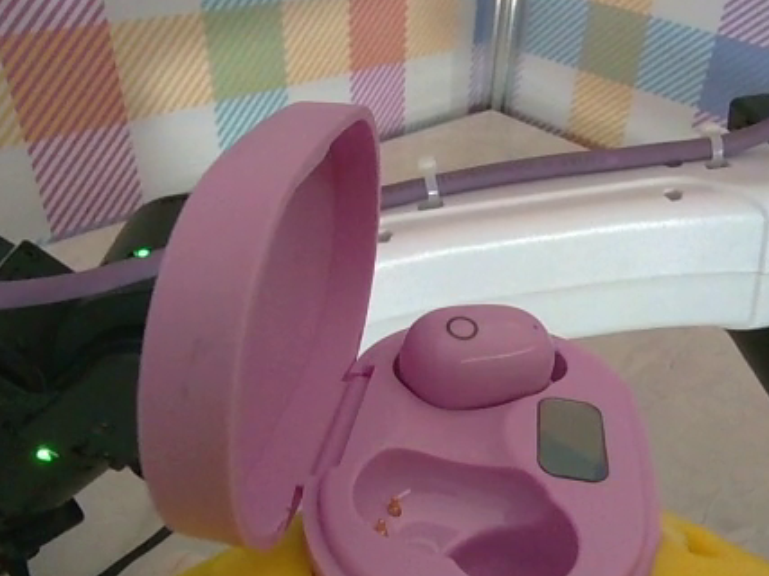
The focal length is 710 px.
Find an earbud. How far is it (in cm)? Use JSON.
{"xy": [467, 357], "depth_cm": 9.1}
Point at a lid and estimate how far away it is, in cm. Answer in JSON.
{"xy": [224, 429], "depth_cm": 5.5}
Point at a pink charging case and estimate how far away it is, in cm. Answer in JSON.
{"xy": [479, 526], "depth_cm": 7.9}
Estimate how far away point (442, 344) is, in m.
0.093
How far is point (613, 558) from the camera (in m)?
0.070
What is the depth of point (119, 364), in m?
0.206
